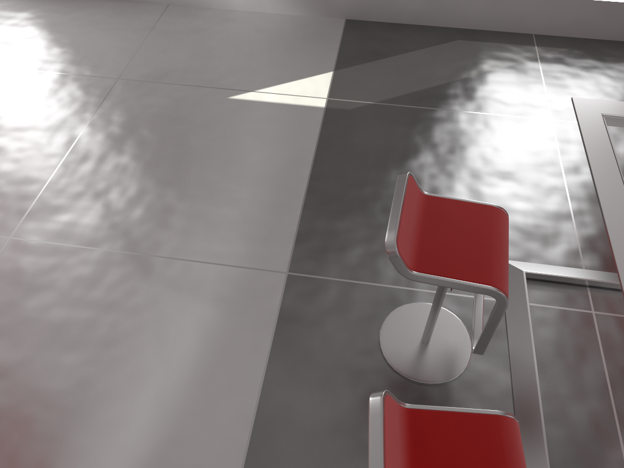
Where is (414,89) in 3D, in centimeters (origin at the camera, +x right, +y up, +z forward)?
(71, 100, 377)

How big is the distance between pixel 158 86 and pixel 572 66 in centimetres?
300

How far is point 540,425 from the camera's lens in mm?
2180

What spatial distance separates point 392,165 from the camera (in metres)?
3.26

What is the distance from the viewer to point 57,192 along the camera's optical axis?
122 inches

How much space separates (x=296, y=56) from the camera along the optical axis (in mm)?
4037

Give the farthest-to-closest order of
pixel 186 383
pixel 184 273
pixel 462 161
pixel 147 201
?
pixel 462 161 → pixel 147 201 → pixel 184 273 → pixel 186 383

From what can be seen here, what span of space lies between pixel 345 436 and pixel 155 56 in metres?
3.11

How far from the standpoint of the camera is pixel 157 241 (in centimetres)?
287

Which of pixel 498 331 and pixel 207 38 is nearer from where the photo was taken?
pixel 498 331

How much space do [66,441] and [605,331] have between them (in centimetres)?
241

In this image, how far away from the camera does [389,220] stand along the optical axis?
1.83m

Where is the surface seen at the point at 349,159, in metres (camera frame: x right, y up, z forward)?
(0.23, 0.45, 3.29)

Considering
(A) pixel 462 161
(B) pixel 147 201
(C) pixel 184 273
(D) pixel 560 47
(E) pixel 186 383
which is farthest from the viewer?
(D) pixel 560 47

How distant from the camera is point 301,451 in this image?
2155 mm

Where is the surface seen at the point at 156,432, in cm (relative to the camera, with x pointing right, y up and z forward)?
(-63, -81, 220)

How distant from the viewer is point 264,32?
4.26 meters

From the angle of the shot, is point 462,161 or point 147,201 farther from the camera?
point 462,161

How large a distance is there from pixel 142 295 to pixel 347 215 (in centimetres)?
115

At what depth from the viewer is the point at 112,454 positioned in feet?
7.04

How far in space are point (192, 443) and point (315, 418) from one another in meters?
0.51

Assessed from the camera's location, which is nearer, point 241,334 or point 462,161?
point 241,334

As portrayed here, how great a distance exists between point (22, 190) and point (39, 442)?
1546mm
